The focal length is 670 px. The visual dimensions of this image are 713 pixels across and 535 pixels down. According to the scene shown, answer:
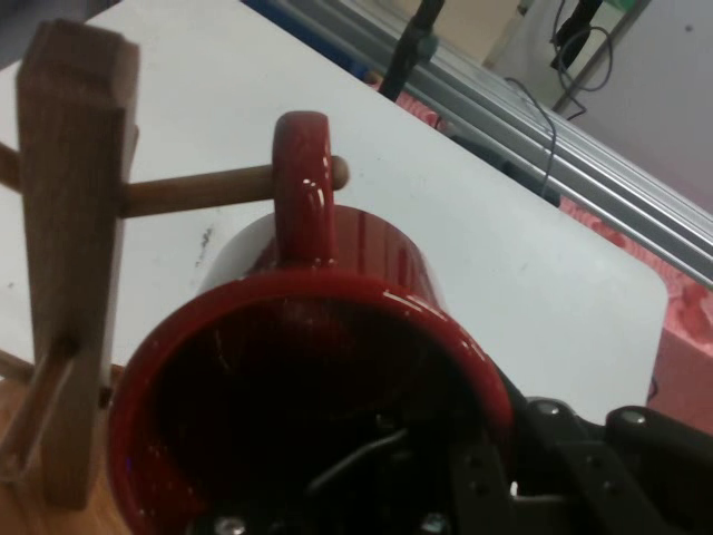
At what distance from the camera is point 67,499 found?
0.363m

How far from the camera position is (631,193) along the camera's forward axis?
2.841 ft

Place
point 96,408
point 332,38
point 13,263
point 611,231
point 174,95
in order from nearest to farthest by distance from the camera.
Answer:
point 96,408 < point 13,263 < point 174,95 < point 332,38 < point 611,231

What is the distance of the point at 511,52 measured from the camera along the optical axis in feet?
3.215

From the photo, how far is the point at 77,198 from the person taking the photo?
171mm

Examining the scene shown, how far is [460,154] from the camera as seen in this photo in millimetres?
693

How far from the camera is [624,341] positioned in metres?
0.619

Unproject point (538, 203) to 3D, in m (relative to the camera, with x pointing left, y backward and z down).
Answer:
(-0.185, -0.690, -0.065)

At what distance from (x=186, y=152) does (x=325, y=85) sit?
183mm

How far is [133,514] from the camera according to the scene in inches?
5.75

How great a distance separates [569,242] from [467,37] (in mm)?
333

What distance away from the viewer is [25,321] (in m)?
0.438

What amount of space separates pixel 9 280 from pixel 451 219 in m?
0.372

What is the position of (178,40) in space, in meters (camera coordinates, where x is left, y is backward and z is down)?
(0.168, -0.641, -0.214)

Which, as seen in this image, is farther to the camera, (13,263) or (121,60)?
(13,263)

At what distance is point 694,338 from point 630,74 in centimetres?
41.2

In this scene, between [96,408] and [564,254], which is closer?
[96,408]

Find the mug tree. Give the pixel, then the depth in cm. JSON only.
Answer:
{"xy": [72, 222], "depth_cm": 17.8}

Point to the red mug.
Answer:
[324,367]
